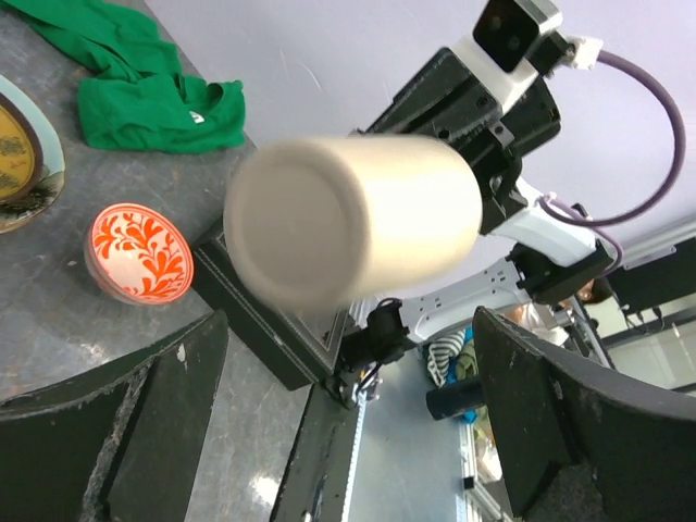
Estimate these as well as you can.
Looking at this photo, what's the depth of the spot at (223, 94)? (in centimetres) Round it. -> 70
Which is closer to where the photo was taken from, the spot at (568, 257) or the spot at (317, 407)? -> spot at (568, 257)
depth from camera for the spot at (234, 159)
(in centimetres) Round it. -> 77
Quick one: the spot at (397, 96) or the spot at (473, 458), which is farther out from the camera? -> spot at (473, 458)
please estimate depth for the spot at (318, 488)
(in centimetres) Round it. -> 58
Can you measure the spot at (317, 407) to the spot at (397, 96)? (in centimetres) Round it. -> 50
